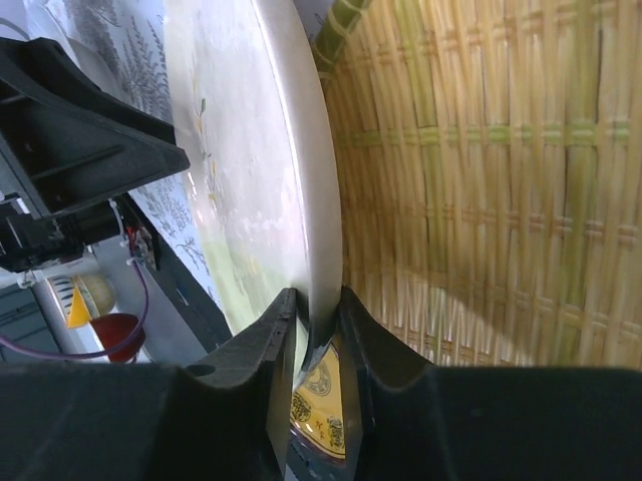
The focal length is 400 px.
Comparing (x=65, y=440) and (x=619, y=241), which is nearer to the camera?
(x=65, y=440)

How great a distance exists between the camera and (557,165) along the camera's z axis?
0.11 meters

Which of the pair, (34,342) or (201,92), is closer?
(201,92)

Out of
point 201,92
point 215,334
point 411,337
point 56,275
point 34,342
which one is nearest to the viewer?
point 411,337

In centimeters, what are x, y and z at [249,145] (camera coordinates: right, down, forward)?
(-3.2, -4.4, 17.6)

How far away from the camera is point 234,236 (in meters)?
0.23

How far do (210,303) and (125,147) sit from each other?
21.5 cm

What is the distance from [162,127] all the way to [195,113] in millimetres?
51

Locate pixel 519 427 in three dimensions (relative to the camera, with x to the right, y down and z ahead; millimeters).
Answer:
(16, 15, 31)

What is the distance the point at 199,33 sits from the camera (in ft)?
0.62

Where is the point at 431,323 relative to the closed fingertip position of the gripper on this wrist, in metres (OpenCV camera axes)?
(0.046, 0.012, 0.009)

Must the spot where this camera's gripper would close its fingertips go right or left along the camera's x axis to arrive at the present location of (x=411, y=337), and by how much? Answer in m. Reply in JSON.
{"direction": "right", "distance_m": 0.040}

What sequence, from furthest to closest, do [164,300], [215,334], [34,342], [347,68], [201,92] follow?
[34,342]
[164,300]
[215,334]
[201,92]
[347,68]

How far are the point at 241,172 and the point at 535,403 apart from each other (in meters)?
0.18

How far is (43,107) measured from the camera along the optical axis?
0.675ft

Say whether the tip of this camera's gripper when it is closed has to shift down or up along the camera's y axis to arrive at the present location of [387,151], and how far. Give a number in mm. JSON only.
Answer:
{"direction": "up", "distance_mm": 54}

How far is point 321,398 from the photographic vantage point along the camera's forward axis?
0.28 meters

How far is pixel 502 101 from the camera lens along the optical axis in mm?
110

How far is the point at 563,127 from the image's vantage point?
10.1cm

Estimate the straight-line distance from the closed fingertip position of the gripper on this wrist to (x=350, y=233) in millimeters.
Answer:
36

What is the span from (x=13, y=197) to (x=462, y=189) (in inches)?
9.63

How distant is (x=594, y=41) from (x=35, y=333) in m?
3.09

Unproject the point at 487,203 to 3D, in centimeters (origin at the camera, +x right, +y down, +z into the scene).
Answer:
(5.4, -1.3, 12.7)

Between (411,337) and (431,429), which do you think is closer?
(431,429)

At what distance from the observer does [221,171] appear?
22.4 cm

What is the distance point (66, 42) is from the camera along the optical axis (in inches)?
12.82

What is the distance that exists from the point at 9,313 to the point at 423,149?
10.079 feet
